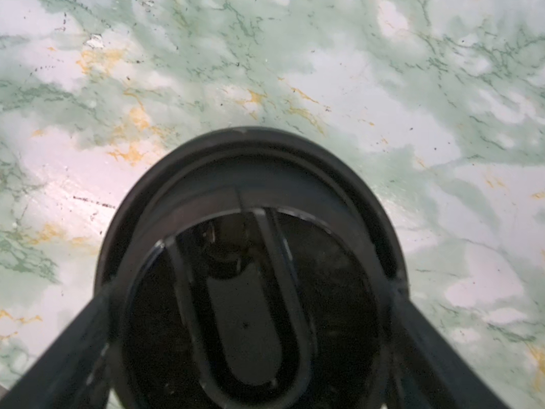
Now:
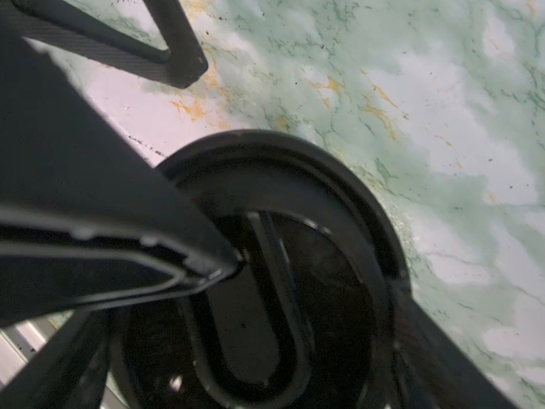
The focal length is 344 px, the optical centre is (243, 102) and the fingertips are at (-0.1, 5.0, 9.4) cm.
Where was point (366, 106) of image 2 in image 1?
[290, 109]
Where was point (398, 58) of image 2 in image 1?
[308, 57]
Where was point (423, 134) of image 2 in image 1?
[347, 121]
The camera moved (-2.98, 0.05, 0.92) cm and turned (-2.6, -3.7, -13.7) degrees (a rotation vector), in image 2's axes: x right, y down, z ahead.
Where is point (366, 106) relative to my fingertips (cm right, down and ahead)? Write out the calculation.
In image 1: (290, 109)
Lens distortion: small
Without the rotation = (290, 109) rotated by (2.6, 3.7, 13.7) degrees = (311, 107)
Parallax in x = 311 - 366 = -55 px
Pixels from centre = 311 - 243 = 68 px
Depth = (focal length * move right - pixels from centre * move ahead) / parallax = (344 * (-2.98) - 68 * 0.92) / (-55) = (-1025.12 - 62.56) / (-55) = -1087.68 / (-55) = 19.8 cm
Right of the camera = (x - centre x) * depth / focal length = (366 - 243) * 19.8 / 344 = 7.1 cm
Down from the camera = (y - centre y) * depth / focal length = (106 - 102) * 19.8 / 344 = 0.2 cm
From the fingertips = (right, down, depth) - fingertips = (7.1, 0.2, 19.8) - (-0.1, 5.0, 9.4) = (7.2, -4.8, 10.4) cm
Between the fingers? no
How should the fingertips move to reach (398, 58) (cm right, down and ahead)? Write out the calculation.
In image 1: (308, 57)
Lens distortion: small
Without the rotation = (308, 57) rotated by (2.6, 3.7, 13.7) degrees = (343, 60)
Parallax in x = 343 - 398 = -55 px
Pixels from centre = 343 - 243 = 100 px
Depth = (focal length * move right - pixels from centre * move ahead) / parallax = (344 * (-2.98) - 100 * 0.92) / (-55) = (-1025.12 - 92) / (-55) = -1117.12 / (-55) = 20.3 cm
Right of the camera ≈ 9.1 cm
Down from the camera ≈ -2.4 cm
From the fingertips = (right, down, depth) - fingertips = (9.1, -2.4, 20.3) - (-0.1, 5.0, 9.4) = (9.2, -7.4, 10.9) cm
Between the fingers? no
